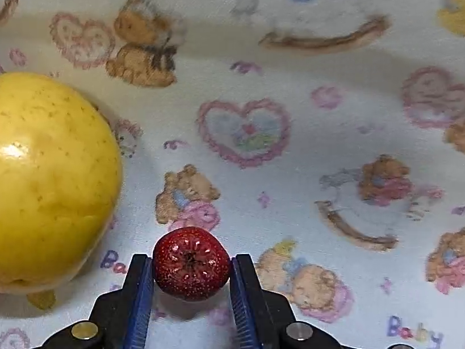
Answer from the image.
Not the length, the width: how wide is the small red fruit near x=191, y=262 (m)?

0.026 m

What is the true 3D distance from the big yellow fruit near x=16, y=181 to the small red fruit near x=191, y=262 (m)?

0.061 m

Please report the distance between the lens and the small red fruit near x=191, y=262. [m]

0.112 m

